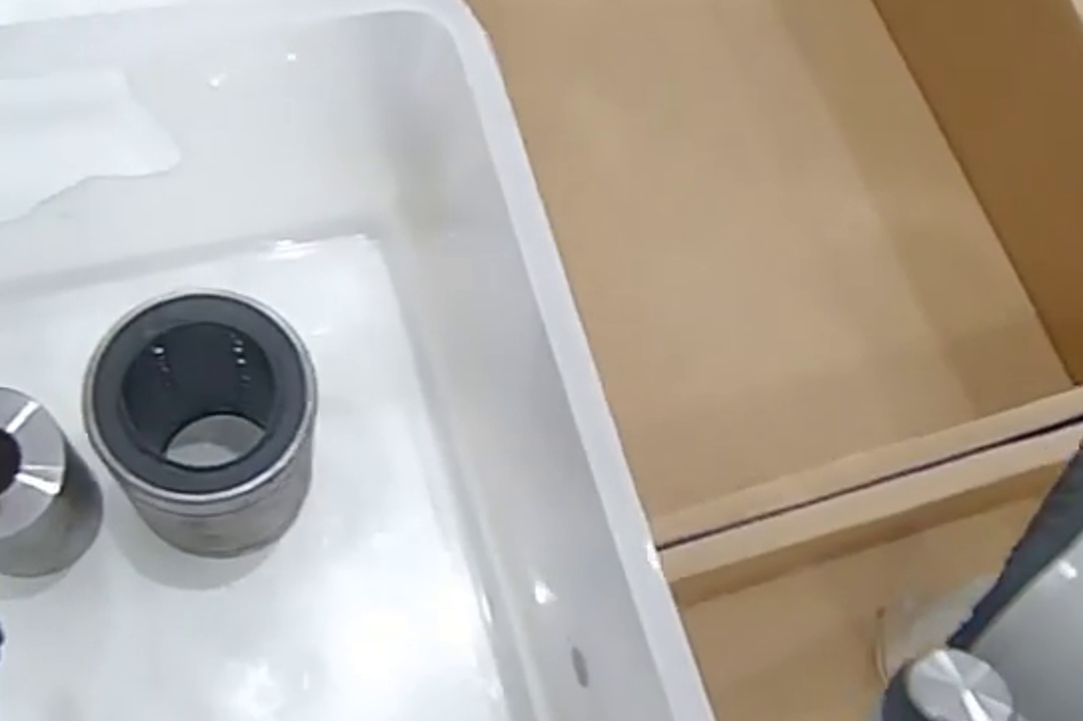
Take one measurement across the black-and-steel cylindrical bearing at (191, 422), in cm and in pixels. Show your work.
Real span ≈ 5.0 cm
Edges: (84, 416), (312, 430)
Apparent span = √((312 − 84)² + (430 − 416)²) = 228 px
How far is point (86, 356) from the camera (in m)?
0.286
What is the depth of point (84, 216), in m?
0.267
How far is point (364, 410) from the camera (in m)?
0.295
